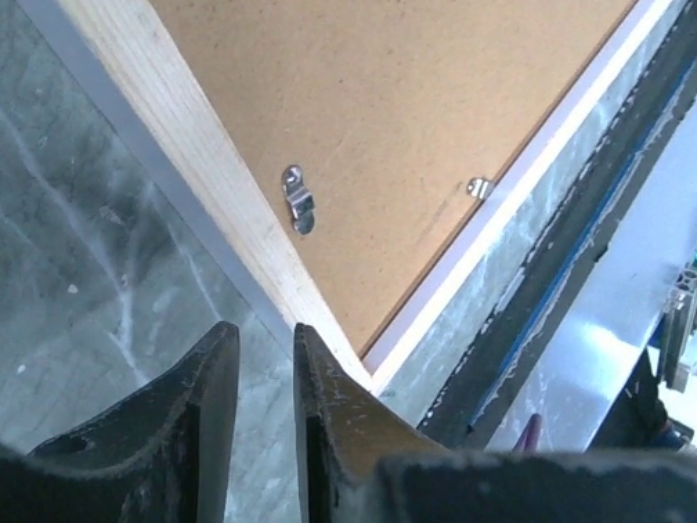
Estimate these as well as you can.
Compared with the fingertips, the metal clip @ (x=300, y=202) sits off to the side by 9 millimetres to the right.
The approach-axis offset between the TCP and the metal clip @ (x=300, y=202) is 45 millimetres.
